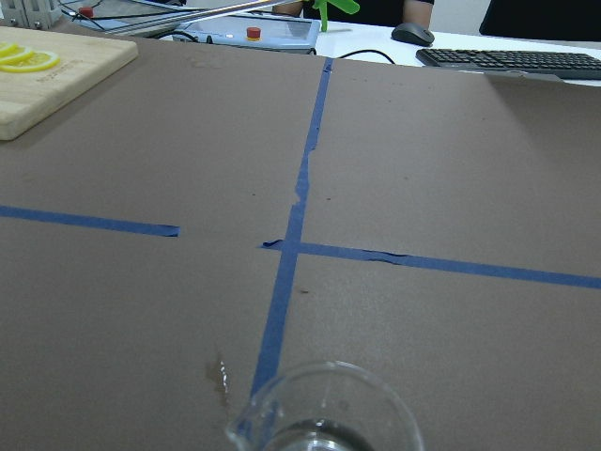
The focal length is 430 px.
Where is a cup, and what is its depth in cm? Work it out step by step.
Pixel: (326, 406)
Edge pixels: (246, 406), (405, 406)
Apparent size = 405 − 246 = 159 px
Actual size ≈ 6.9 cm
Depth = focal length × actual size / apparent size = 430 × 6.9 / 159 = 18.7 cm
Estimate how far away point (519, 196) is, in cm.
34.1
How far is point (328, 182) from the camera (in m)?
0.336
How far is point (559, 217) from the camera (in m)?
0.322
